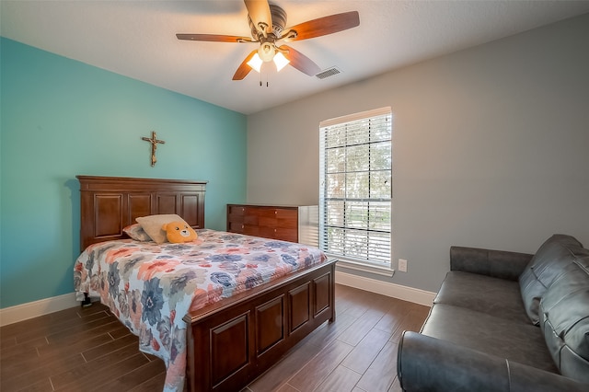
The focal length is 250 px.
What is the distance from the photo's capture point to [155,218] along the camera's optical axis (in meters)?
2.91

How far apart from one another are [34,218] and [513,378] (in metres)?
3.80

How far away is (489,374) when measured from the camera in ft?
2.80

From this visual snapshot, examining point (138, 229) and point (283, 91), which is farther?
point (283, 91)

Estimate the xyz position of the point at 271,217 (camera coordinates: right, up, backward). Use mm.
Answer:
(-346, -319, -3646)

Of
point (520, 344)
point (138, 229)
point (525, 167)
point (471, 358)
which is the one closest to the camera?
point (471, 358)

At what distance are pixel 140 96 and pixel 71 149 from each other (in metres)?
1.05

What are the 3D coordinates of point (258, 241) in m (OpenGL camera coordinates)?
(-0.40, -0.50, -2.72)

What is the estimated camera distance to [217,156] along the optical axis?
4.23 metres

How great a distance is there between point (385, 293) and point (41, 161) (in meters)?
4.07

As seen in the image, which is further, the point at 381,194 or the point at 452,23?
the point at 381,194

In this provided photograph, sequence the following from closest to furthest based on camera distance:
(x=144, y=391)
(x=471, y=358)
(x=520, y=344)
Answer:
(x=471, y=358) < (x=520, y=344) < (x=144, y=391)

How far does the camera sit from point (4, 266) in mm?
2373

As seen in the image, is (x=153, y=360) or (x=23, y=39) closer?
(x=153, y=360)

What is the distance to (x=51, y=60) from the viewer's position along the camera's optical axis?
2.61 metres

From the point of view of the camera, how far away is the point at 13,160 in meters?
2.40

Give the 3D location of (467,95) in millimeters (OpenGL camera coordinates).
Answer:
(1769, 1033, -2537)

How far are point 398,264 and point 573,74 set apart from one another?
232 cm

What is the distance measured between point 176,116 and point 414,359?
3.90 meters

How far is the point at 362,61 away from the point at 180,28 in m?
1.85

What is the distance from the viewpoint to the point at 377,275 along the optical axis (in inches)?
123

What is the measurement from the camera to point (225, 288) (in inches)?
60.7

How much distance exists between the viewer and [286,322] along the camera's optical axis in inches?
74.5
